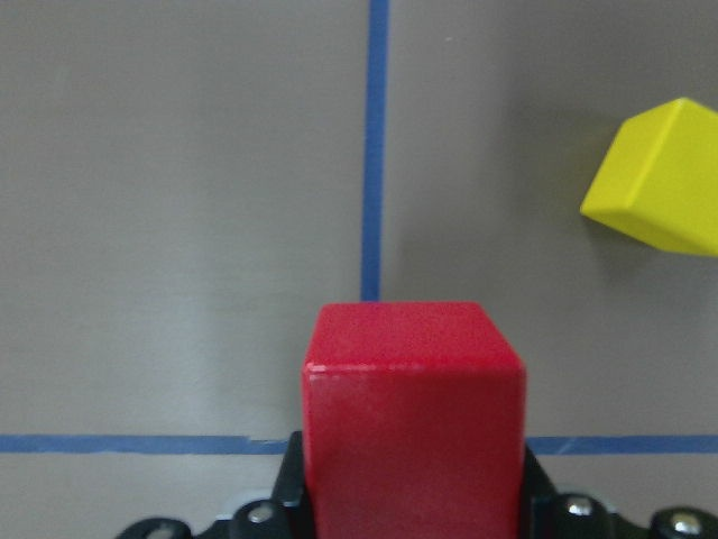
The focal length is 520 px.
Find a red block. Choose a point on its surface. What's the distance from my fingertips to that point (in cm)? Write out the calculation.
Where the fingertips would meet: at (402, 458), depth ~ 16.0 cm
Red block: at (415, 386), depth ~ 13.4 cm
Ahead = object depth - fingertip depth = 13.4 - 16.0 = -2.6 cm
Right of the fingertips ~ 0.1 cm
Down from the fingertips ~ -2.8 cm
Total distance = sqrt(ahead**2 + right**2 + down**2) = sqrt((-2.6)**2 + 0.1**2 + (-2.8)**2) = 3.8 cm
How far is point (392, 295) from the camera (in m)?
0.27
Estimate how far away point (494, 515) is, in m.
0.13
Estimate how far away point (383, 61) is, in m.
0.25
